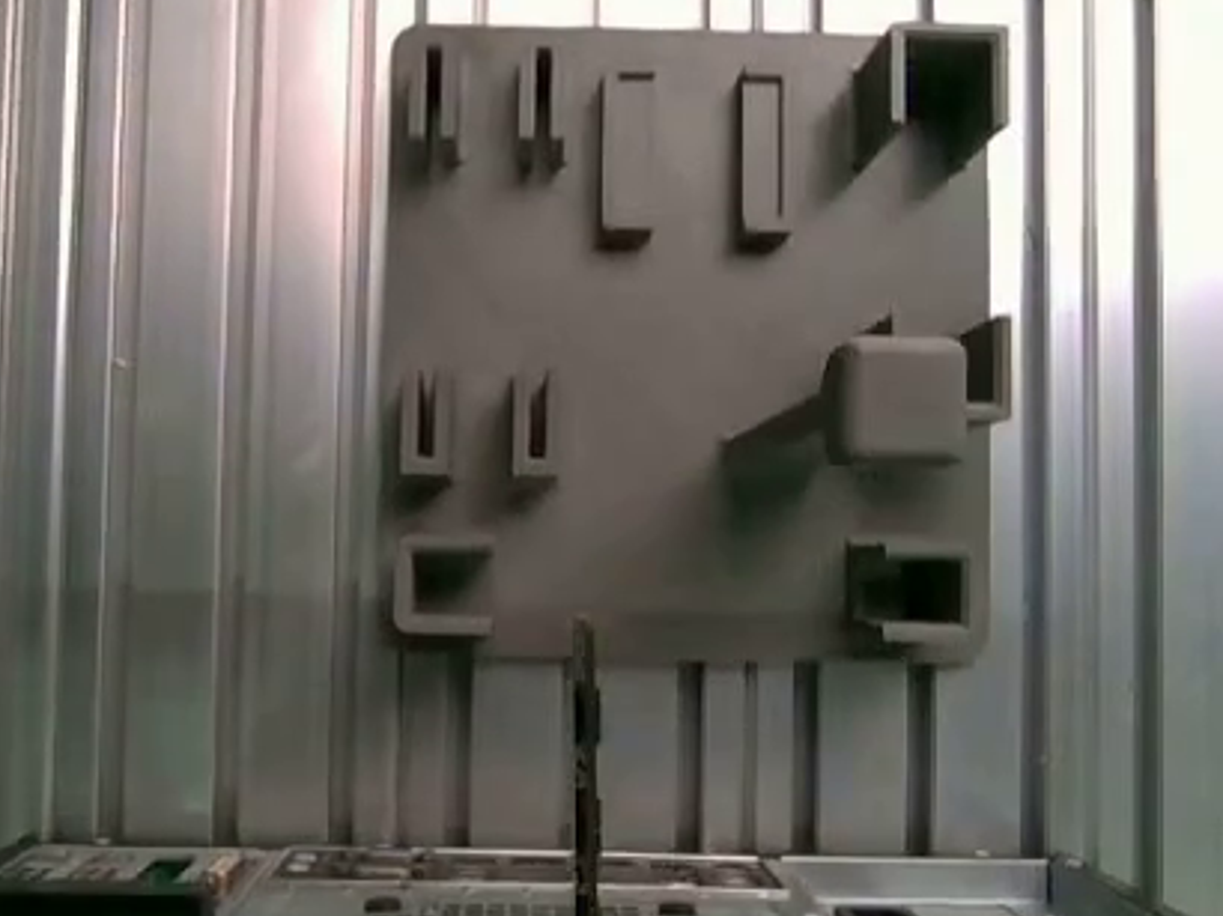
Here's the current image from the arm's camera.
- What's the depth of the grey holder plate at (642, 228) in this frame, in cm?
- about 39.4 cm
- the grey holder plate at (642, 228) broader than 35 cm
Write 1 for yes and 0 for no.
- 0
